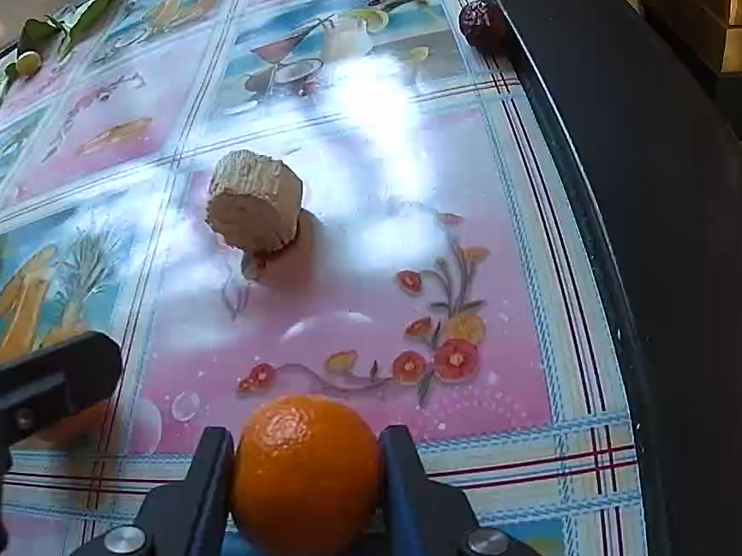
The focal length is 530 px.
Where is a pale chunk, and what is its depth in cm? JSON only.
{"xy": [253, 193], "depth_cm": 15.8}
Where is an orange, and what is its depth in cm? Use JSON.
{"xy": [305, 482], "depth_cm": 9.7}
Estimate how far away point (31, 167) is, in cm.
29.6
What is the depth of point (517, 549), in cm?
7.0
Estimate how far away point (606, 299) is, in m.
0.125
